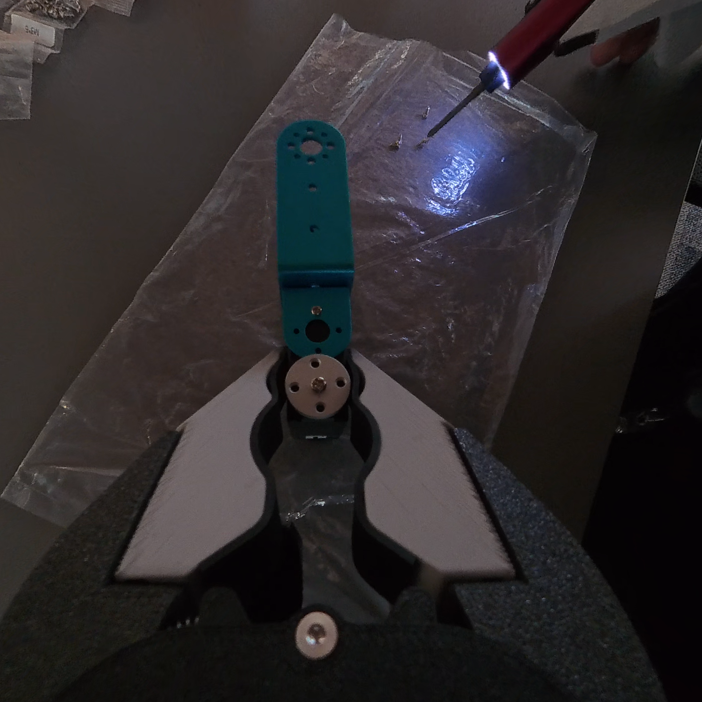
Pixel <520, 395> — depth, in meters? 0.177 m
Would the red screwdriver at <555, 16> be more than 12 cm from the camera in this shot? yes
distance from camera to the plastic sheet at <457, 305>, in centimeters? 19.1 cm
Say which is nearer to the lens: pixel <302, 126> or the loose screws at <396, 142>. pixel <302, 126>
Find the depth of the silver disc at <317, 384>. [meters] 0.116 m
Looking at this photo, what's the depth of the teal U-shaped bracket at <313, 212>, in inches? 5.3 in
